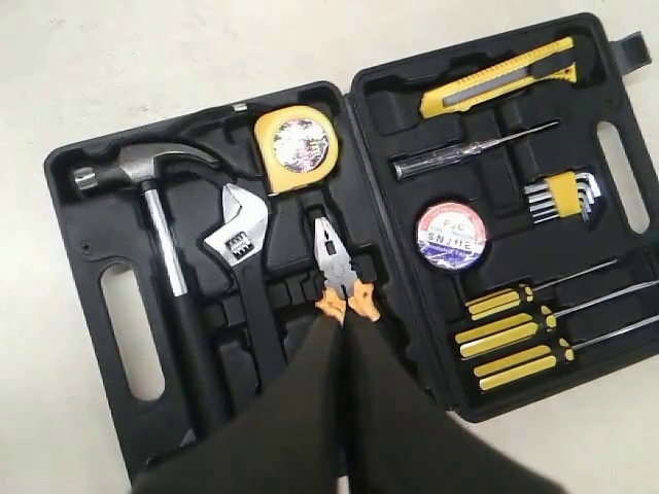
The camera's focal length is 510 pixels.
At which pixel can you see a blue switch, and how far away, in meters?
not in the image
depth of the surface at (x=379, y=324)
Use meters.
0.372 m
